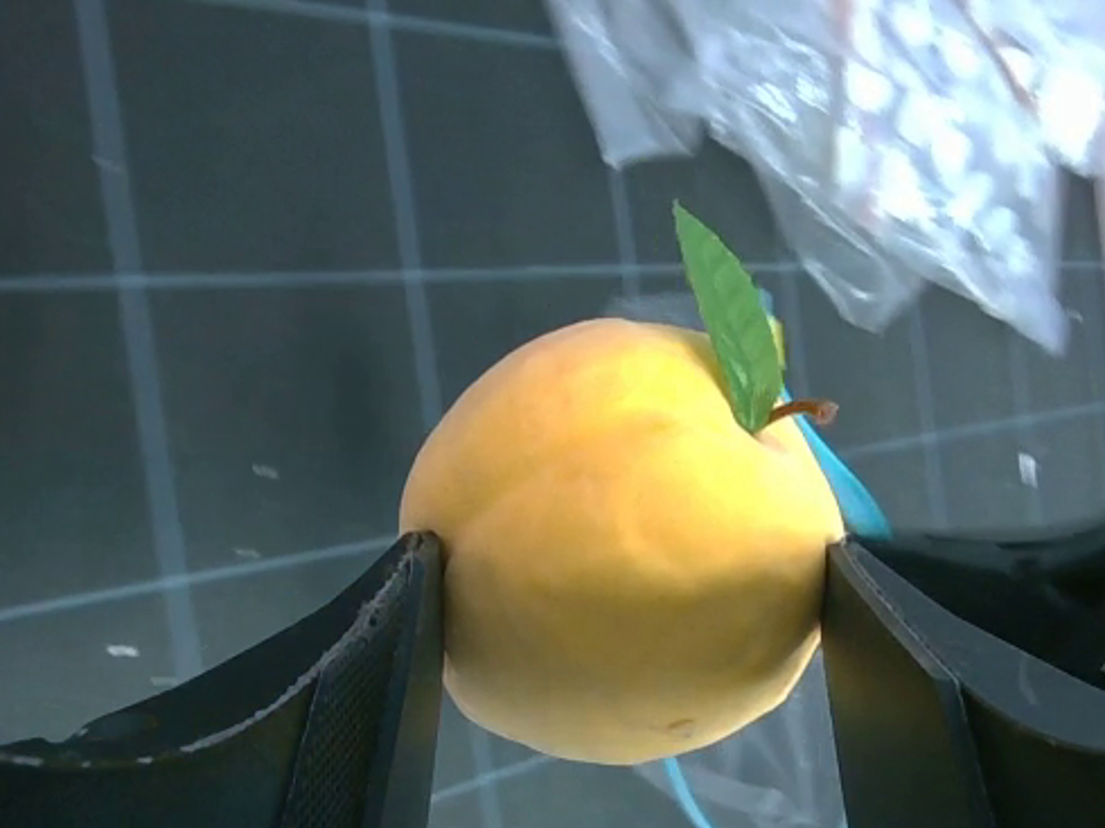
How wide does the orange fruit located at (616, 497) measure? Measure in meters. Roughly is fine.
0.07 meters
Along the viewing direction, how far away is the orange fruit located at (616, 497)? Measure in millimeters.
128 millimeters
